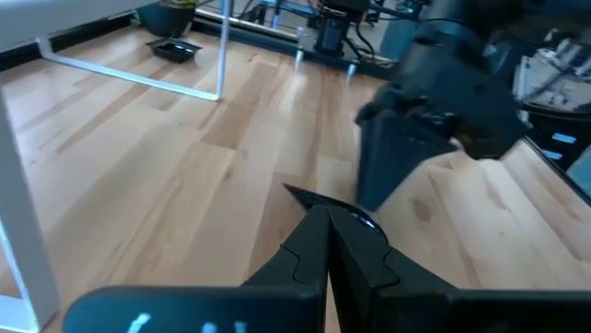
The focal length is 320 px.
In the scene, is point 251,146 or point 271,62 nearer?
point 251,146

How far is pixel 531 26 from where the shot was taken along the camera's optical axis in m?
0.203

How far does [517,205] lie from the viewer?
38.1 centimetres

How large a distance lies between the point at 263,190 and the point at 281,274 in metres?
0.247

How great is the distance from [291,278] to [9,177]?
126 mm

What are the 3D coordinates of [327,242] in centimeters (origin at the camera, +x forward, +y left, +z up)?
(7.8, -0.8, -1.8)

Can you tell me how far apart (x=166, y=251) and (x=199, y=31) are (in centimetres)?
55.8

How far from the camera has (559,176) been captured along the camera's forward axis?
0.473 m

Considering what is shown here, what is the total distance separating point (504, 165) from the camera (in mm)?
467

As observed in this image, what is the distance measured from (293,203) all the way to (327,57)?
0.443 metres

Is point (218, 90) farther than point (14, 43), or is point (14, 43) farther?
point (218, 90)

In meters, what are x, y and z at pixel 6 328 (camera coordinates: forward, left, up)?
(0.173, 0.153, -0.086)

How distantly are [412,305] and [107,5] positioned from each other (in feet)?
0.586

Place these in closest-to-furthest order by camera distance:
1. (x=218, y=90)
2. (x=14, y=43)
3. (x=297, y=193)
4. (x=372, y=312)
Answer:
(x=372, y=312) < (x=14, y=43) < (x=297, y=193) < (x=218, y=90)

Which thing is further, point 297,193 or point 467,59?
point 297,193

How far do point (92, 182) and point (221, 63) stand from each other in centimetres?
21.4

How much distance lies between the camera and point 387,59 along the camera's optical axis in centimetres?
70.7

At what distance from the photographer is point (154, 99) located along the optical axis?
15.86 inches

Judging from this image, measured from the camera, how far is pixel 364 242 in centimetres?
7.7

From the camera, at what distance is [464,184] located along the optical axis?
39.6cm

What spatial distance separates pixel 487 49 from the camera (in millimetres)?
232

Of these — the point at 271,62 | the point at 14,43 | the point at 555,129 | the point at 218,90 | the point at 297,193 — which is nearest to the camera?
the point at 14,43

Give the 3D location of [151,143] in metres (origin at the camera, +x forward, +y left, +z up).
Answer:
(0.329, 0.145, 0.024)
